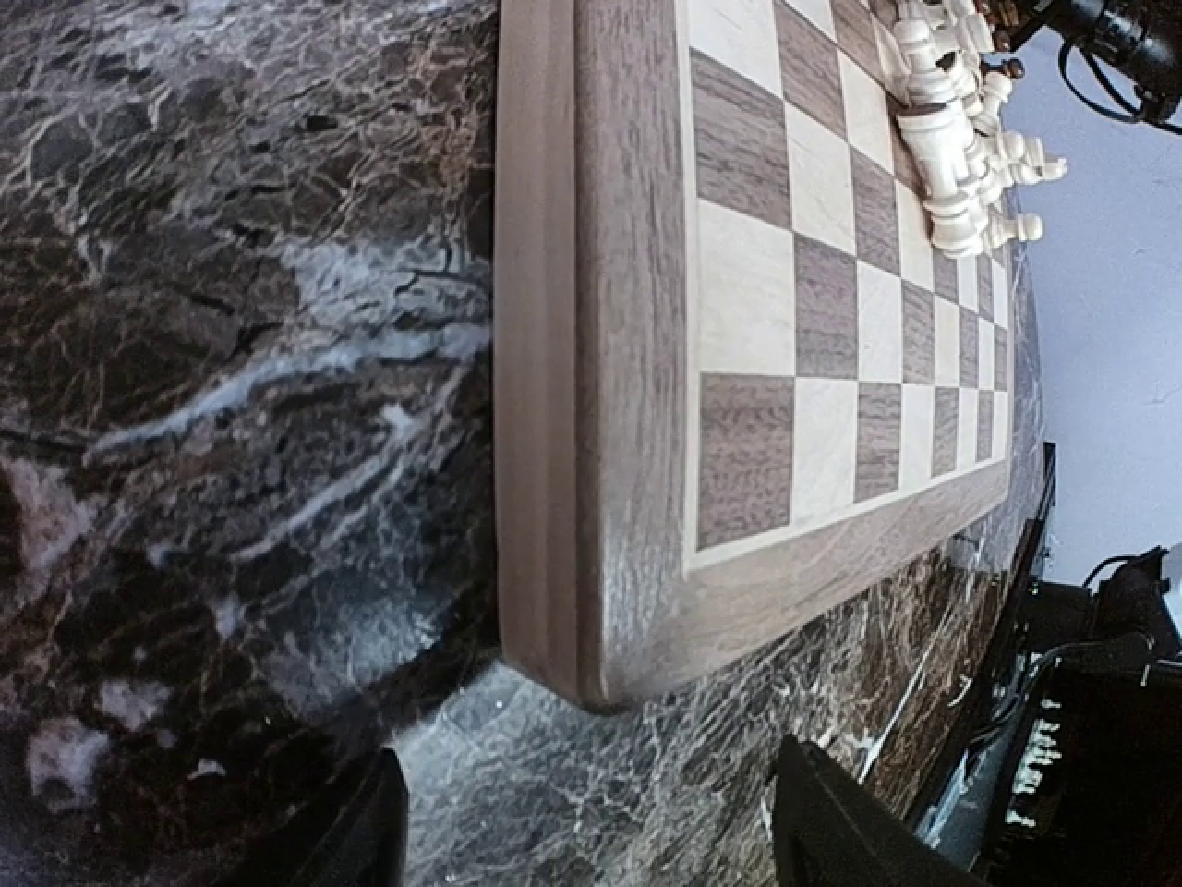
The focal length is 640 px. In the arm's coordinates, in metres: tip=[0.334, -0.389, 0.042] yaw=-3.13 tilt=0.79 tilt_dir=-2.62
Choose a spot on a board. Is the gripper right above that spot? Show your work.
Board: pixel (752, 405)
Going straight down, the gripper lands at: (501, 727)
Offset right in the image ≈ 0.038 m
Offset up in the image ≈ 0.059 m
Image right, in the arm's axes = (cos(yaw), sin(yaw)) = (cos(-3.13), sin(-3.13)) = (-1.000, -0.012)
Image up, in the arm's axes = (-sin(yaw), cos(yaw)) = (0.012, -1.000)
Move = offset right × image right + offset up × image up = 0.038 × (-1.000, -0.012) + 0.059 × (0.012, -1.000) = (-0.037, -0.059) m
Goal = tip + move = (0.334, -0.389) + (-0.037, -0.059) = (0.297, -0.448) m
Distance to move = √((-0.037)² + (-0.059)²) = 0.070 m
Lined up (within 0.02 m)? 0.070 ≥ 0.02, so no
